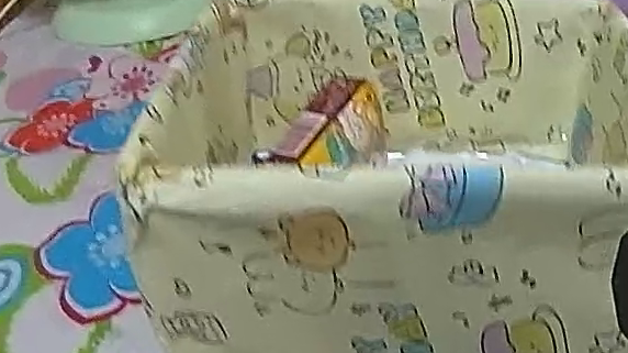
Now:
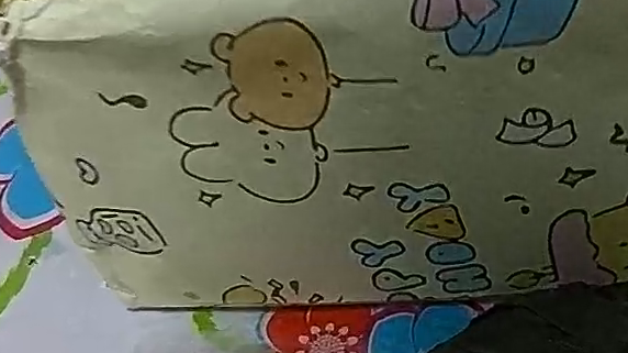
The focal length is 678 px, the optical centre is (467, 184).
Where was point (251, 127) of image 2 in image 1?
[296, 268]
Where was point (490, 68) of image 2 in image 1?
[444, 239]
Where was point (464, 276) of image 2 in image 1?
out of view
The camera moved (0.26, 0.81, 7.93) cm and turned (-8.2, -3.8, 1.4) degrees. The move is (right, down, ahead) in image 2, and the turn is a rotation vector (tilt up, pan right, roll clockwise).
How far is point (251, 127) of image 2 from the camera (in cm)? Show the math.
Same point in image 1: (296, 268)
Lens distortion: too large to triangulate
Estimated depth ≈ 12.1 cm
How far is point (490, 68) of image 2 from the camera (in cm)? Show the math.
Same point in image 1: (444, 239)
Lens distortion: small
With the camera's turn undone = (444, 239) rotated by (8.2, 3.8, -1.4) degrees = (489, 142)
Parallax in y = 142 - 68 = 74 px
Pixels from centre = 142 - 184 = -42 px
Depth = (focal length × move down - pixels from centre × move ahead) / parallax = (678 × 0.81 - (-42) × 7.93) / 74 = (549.18 - (-333.06)) / 74 = 882.24 / 74 = 11.9 cm
